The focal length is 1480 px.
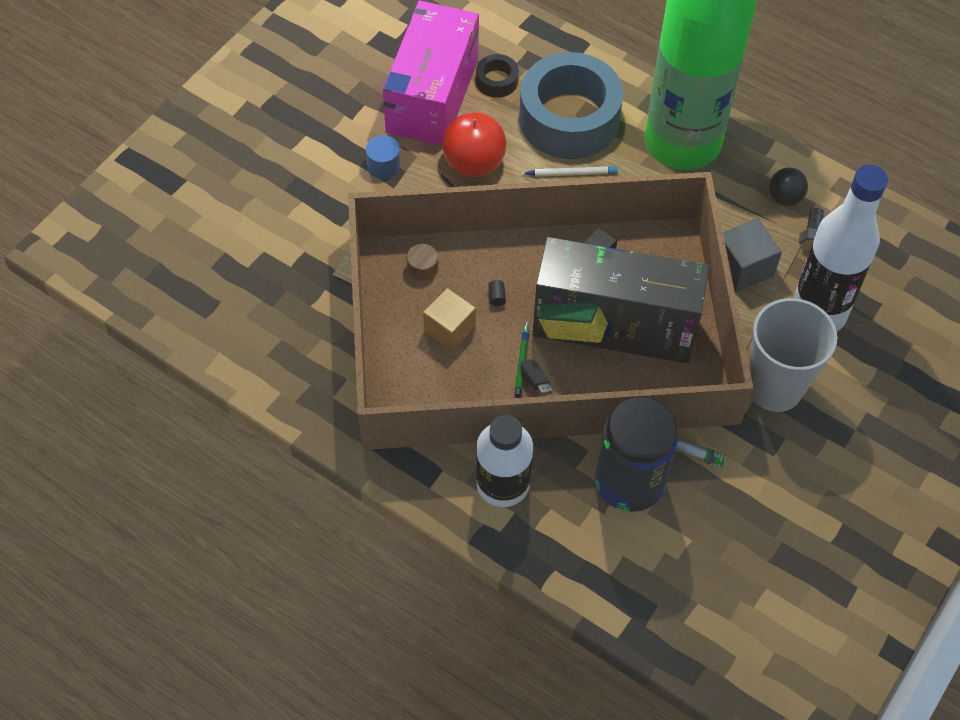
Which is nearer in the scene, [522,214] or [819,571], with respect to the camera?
[819,571]

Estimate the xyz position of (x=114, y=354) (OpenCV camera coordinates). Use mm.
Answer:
(-590, -9, 2390)

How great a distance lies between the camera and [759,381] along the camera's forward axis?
145.7 centimetres

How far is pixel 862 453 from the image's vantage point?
1474 millimetres

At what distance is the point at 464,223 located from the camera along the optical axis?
158.5 centimetres

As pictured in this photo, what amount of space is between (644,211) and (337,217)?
13.11 inches

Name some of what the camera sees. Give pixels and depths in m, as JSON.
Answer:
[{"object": "box", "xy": [626, 296], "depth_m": 1.441}]

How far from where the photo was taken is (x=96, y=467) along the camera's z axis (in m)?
2.29

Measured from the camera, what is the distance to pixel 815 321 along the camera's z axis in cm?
144.4

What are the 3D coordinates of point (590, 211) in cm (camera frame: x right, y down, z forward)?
(11.8, -15.9, 158.4)

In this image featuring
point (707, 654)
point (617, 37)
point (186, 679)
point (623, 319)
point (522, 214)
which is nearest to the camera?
point (707, 654)

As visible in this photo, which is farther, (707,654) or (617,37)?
(617,37)

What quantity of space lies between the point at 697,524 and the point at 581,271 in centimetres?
27.1

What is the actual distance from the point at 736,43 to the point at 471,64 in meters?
0.34

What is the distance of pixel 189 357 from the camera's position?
59.92 inches

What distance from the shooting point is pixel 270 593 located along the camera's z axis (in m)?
2.19

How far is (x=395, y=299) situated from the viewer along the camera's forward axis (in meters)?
1.55

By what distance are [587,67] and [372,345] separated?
41.0 cm
